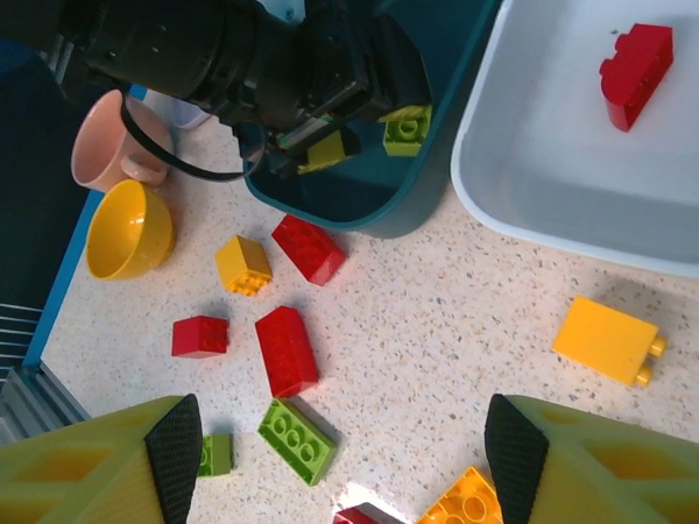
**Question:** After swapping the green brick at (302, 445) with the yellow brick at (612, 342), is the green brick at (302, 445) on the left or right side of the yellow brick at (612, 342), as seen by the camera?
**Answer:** right

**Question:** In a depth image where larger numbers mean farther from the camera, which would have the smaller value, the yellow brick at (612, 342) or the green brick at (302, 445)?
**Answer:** the yellow brick

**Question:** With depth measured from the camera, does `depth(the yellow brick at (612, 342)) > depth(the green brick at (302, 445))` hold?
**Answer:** no

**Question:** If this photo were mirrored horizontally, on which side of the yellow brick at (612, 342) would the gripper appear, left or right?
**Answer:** right

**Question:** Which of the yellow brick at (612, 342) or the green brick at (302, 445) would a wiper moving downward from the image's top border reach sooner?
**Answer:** the yellow brick

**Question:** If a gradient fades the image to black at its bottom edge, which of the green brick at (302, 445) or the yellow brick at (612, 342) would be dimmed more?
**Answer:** the green brick

